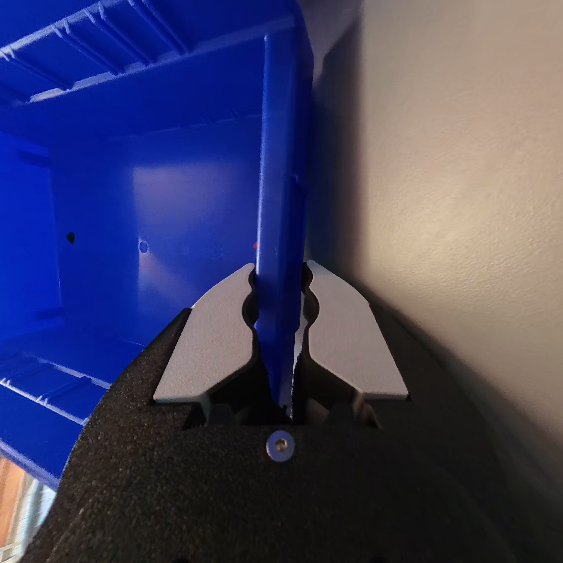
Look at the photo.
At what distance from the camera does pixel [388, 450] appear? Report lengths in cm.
4.9cm
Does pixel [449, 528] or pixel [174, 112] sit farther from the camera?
pixel [174, 112]
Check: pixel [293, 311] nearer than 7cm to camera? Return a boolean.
false
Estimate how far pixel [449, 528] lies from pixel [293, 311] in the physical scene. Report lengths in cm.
9.4cm
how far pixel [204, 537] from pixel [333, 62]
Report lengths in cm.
16.7cm
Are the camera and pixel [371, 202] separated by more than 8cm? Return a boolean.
true
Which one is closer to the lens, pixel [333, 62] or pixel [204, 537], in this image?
pixel [204, 537]
